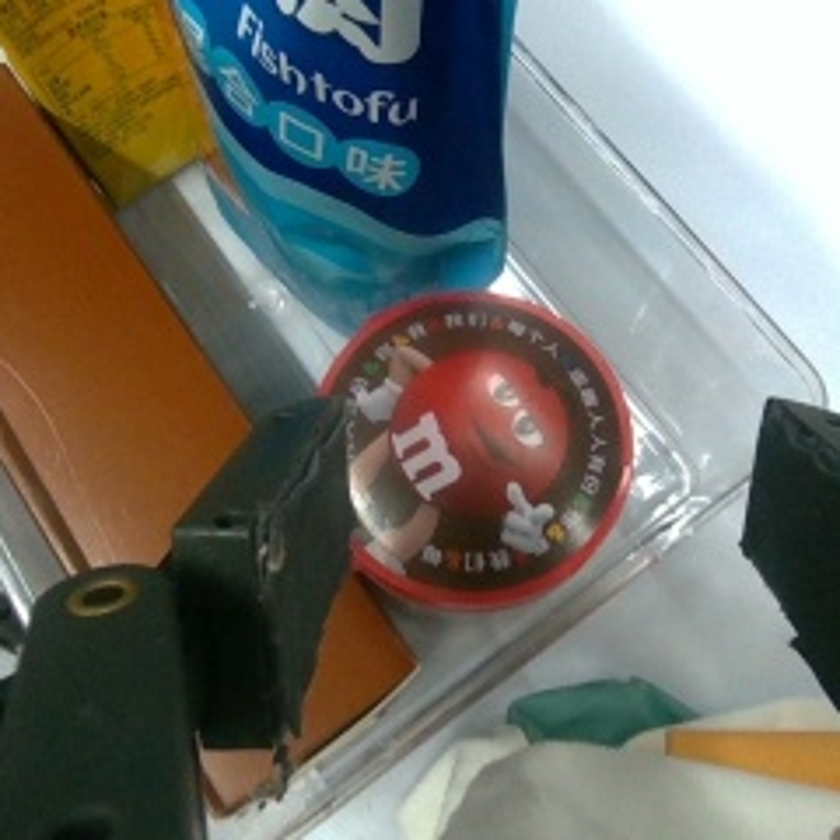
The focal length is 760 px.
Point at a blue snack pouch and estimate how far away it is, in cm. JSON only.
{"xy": [355, 85], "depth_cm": 12.0}
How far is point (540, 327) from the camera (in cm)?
16.1
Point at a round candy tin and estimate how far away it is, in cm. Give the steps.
Location: (488, 442)
Endpoints: (456, 294), (513, 604)
Span in pixels = √((513 - 456)² + (604 - 294)²) = 315 px
True span ≈ 6.5 cm
Distance = focal length · true span / span in pixels = 760 · 6.5 / 315 = 15.7 cm
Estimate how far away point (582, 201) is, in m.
0.262
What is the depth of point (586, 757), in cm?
13.6
